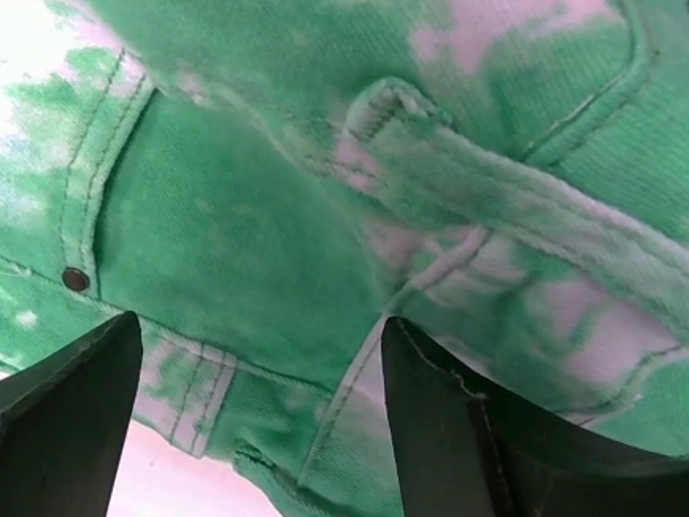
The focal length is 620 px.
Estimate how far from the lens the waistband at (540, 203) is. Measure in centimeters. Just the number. 8
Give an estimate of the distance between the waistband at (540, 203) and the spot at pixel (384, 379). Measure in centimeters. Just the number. 8
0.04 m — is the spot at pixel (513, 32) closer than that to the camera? no
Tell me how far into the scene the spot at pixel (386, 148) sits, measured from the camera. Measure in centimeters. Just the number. 8
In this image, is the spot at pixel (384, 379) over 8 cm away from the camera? yes
